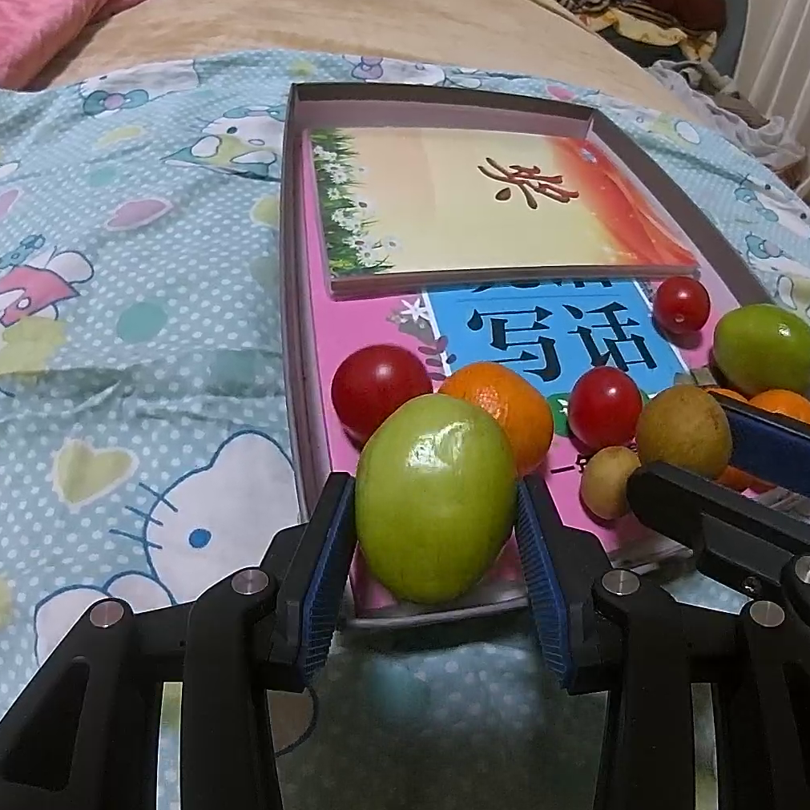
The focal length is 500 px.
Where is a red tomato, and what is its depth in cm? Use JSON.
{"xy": [377, 378], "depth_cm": 14.3}
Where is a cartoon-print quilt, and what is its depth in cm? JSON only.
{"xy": [48, 407], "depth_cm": 13.6}
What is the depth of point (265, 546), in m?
0.134
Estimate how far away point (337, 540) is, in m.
0.094
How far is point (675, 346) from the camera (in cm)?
21.8
